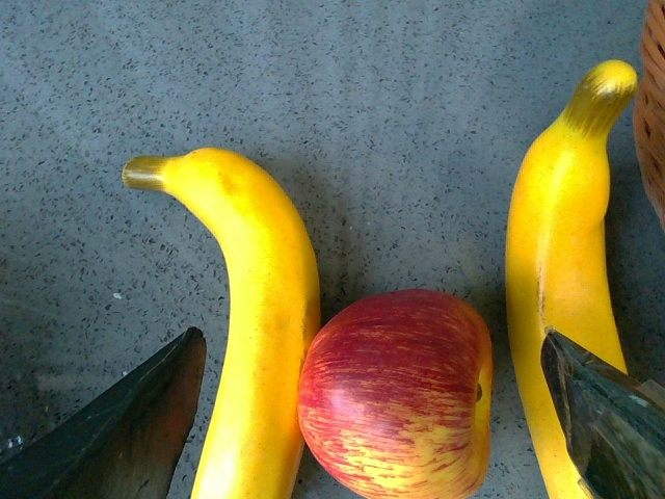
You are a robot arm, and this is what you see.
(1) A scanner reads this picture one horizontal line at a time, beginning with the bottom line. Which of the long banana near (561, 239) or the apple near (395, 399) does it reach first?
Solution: the apple
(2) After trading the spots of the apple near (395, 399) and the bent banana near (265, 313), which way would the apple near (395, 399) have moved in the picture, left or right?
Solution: left
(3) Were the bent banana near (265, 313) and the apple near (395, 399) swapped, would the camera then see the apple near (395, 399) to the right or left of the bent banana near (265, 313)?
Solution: left
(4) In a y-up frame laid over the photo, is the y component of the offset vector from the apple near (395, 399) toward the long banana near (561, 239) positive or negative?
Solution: positive
